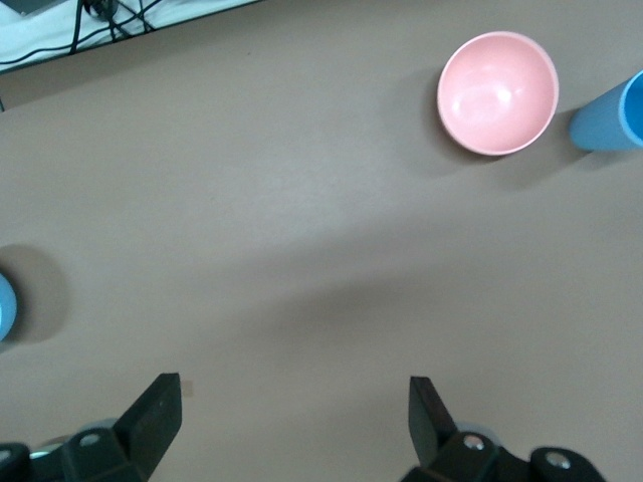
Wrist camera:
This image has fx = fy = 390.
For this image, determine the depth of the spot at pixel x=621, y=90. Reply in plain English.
Somewhere near 39.2 centimetres.

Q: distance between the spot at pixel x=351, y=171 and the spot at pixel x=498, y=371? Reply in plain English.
About 33.4 centimetres.

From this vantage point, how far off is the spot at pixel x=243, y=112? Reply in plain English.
Approximately 49.8 centimetres.

